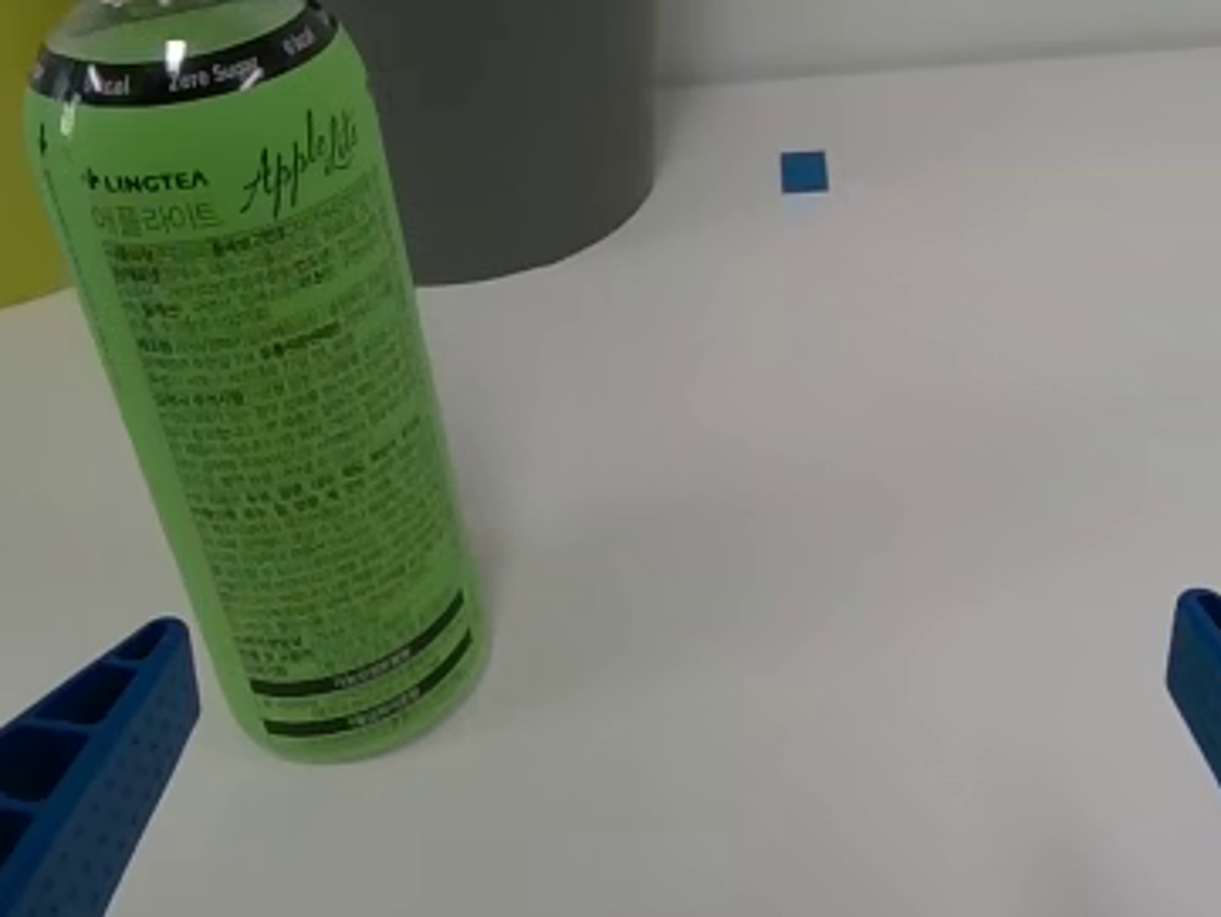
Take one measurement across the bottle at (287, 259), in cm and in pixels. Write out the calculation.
Physical size: about 6.0 cm
Edge pixels: (87, 317), (400, 228)
Size in the image = sqrt((400 - 87)^2 + (317 - 228)^2) = 325 px
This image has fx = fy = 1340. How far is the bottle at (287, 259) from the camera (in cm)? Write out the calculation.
Depth = focal length * physical size / size in the image = 1340 * 6.0 / 325 = 24.7 cm
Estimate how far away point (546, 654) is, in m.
0.324
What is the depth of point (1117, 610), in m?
0.321
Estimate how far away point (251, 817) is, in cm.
28.8
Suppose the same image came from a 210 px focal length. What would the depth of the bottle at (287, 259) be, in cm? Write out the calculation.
Depth = focal length * physical size / size in the image = 210 * 6.0 / 325 = 3.9 cm
